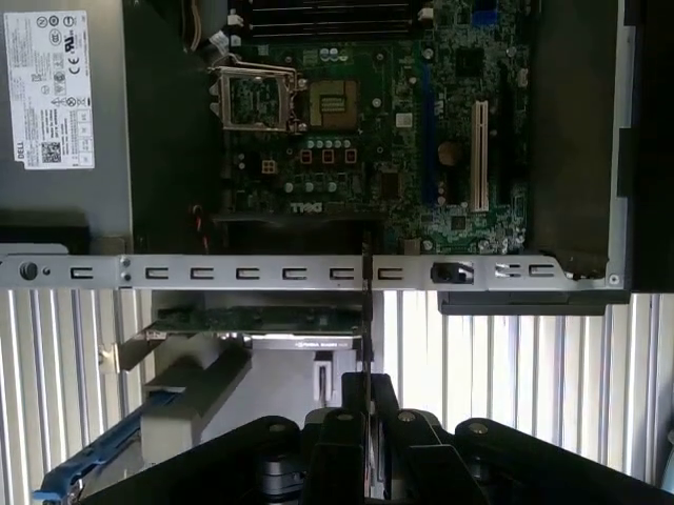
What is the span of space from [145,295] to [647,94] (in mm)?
381

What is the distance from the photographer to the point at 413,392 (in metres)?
0.368

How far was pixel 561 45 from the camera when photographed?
280 millimetres

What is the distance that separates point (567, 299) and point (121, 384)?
1.229 feet

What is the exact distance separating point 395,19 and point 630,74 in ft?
0.651

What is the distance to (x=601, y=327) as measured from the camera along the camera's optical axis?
35.7 centimetres

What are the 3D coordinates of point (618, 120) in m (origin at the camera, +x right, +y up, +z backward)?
(0.129, 0.063, -0.189)

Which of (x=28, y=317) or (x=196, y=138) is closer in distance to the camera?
(x=196, y=138)

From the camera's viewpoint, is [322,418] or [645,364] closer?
[322,418]

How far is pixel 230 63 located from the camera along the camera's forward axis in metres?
0.323

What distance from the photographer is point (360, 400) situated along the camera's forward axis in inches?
5.32

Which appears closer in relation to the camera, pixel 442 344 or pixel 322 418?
pixel 322 418

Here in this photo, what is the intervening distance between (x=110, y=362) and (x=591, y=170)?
302 millimetres

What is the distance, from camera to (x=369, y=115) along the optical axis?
0.341 meters

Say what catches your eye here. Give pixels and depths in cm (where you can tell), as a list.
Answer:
- ram (365,305)
- green expansion card (253,319): 31.7 cm

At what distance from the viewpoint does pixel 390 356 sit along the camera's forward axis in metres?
0.366

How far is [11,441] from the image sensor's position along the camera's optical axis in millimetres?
394

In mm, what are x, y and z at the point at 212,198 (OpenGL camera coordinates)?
(-99, 46, -327)
